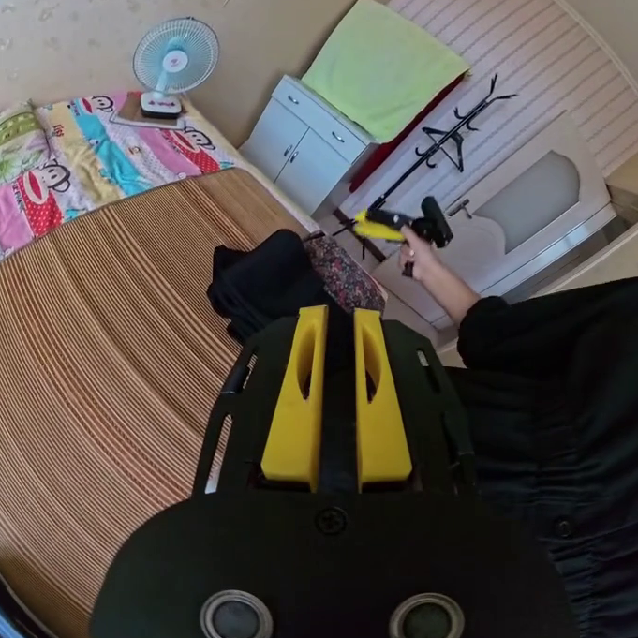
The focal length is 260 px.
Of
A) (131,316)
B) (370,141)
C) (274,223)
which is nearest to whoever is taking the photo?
(131,316)

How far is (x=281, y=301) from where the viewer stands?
0.88 meters

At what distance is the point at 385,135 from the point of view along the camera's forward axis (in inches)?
74.48

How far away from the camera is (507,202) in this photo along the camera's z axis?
1907mm

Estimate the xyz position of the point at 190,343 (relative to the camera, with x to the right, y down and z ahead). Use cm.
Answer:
(-36.7, 6.9, 70.6)

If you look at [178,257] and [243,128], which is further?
[243,128]

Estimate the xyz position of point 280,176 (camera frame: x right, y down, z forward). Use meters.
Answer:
(-0.384, -1.332, 2.269)

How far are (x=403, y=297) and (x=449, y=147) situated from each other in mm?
1731

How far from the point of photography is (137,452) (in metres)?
0.50

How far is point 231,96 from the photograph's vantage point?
163.5 centimetres

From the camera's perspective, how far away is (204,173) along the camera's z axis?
103.1cm

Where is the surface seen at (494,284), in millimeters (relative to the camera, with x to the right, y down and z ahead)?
(1888, -376, 2440)

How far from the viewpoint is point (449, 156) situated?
75.75 inches

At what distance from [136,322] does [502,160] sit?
9.161 ft

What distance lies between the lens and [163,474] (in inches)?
20.03

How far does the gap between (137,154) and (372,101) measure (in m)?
1.89

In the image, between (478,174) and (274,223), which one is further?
(478,174)

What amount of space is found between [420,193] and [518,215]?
0.99 meters

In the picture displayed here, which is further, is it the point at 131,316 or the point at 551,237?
the point at 551,237

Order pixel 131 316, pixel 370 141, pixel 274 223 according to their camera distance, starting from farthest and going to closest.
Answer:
1. pixel 370 141
2. pixel 274 223
3. pixel 131 316

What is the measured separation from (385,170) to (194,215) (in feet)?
6.50

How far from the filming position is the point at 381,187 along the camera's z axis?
2321 millimetres

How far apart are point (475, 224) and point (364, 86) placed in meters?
1.63
